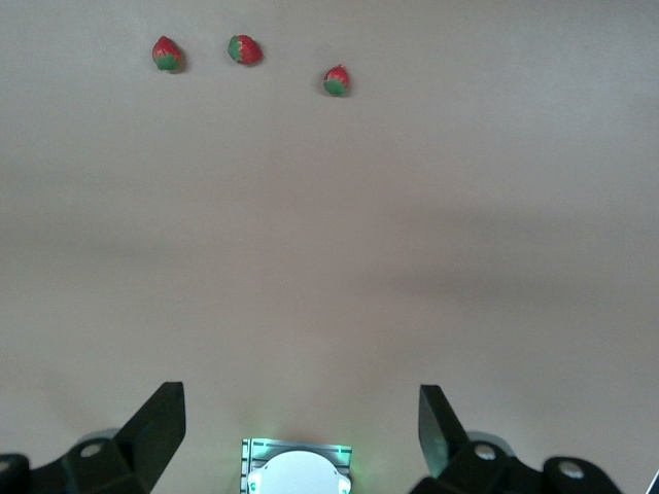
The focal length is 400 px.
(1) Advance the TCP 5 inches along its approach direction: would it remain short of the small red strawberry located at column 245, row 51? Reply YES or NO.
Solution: YES.
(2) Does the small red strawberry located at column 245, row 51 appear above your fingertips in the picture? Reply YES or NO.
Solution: YES.
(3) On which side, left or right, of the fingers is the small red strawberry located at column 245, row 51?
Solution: Left.
